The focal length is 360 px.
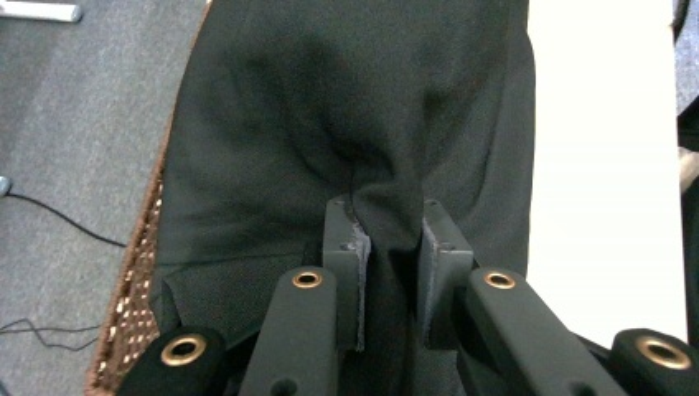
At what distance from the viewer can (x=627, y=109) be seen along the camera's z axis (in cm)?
39.1

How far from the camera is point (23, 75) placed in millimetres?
1439

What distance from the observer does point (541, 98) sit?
1.341ft

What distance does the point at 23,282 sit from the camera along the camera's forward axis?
1196mm

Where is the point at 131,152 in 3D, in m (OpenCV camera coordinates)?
(-0.762, -0.157, 1.247)

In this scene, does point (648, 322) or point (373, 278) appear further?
point (648, 322)

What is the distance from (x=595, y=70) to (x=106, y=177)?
1.403 meters

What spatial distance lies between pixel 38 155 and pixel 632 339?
1.745 meters

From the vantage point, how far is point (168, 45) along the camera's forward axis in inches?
53.34

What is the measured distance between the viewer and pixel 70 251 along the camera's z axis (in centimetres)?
119.1

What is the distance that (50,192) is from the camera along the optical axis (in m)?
1.265

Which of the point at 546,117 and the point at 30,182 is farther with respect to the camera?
the point at 30,182

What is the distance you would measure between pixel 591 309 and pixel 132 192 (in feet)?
4.257

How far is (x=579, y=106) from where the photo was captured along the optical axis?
15.75 inches

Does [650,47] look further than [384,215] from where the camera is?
Yes

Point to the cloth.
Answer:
[355, 124]

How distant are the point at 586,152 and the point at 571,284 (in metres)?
0.144

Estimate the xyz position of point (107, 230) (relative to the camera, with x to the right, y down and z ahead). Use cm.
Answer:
(-80.1, 11.0, 118.3)
